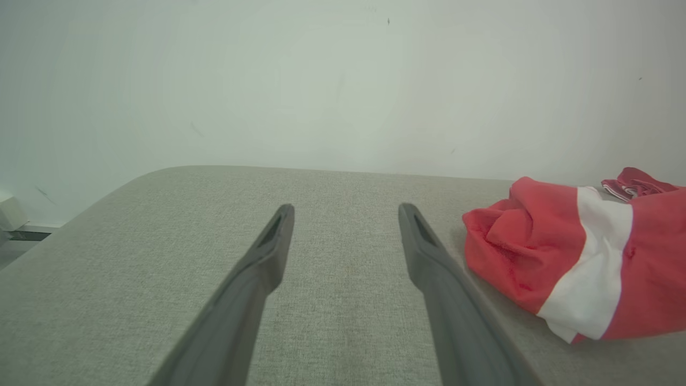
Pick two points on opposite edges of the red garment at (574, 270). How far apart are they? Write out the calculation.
Real size ≈ 12.5 cm
Endpoints: (574, 187), (574, 339)
Apparent size = 339 − 187 = 152 px
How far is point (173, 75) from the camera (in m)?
0.521
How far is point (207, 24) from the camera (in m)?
0.479
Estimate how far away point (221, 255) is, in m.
0.253
